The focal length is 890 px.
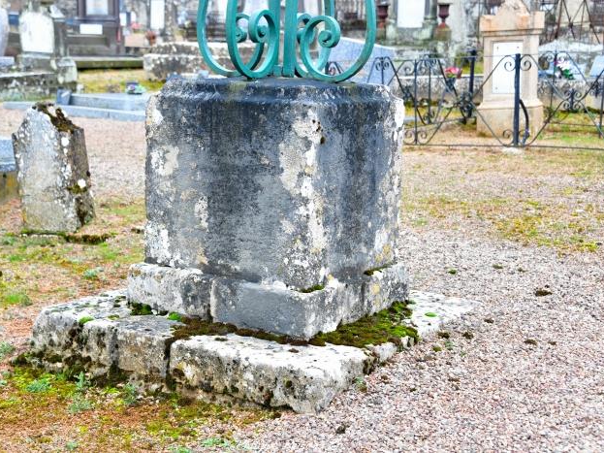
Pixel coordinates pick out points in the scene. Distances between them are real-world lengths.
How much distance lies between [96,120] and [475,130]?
628 centimetres

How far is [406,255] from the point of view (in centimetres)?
624

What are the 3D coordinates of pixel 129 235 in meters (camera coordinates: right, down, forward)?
(-1.34, 0.07, 6.84)

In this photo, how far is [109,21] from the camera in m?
25.6

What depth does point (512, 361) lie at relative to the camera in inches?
155

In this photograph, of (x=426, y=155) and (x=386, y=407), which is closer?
(x=386, y=407)

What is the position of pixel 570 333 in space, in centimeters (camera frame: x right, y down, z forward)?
(131, 52, 436)

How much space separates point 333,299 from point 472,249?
9.19 feet

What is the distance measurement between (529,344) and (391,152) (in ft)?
3.63

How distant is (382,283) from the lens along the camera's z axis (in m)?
4.18

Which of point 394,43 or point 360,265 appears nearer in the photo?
point 360,265

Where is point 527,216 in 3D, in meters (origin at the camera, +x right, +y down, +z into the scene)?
(1.92, -0.08, 7.55)

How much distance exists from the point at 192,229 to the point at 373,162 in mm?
871

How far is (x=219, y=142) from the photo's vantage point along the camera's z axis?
3815 millimetres

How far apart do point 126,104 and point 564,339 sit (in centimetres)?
1239

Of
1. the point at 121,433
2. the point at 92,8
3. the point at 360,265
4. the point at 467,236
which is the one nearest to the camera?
the point at 121,433

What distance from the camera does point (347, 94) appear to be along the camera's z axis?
12.6 feet

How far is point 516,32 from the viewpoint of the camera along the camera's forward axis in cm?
1344

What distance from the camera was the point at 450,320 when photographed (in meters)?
4.28

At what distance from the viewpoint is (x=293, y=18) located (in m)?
3.85

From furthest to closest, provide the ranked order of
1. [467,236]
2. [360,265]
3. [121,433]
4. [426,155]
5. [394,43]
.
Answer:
[394,43], [426,155], [467,236], [360,265], [121,433]

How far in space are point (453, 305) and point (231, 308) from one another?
1.26 metres

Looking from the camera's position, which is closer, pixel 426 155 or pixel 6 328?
pixel 6 328
